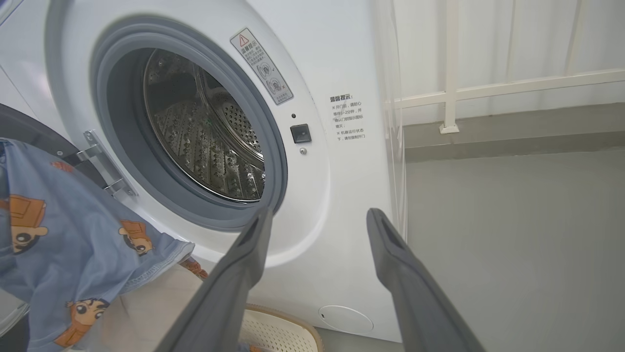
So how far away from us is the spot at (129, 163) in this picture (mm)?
I'd estimate 428 mm.
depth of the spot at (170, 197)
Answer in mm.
463 mm from the camera.
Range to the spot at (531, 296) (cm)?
About 48.9 cm from the camera.
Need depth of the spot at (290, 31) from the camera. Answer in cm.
It's roughly 21.1 cm from the lens.
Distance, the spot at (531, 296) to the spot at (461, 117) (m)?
roughly 0.857 m
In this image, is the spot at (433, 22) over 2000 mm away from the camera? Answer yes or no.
no
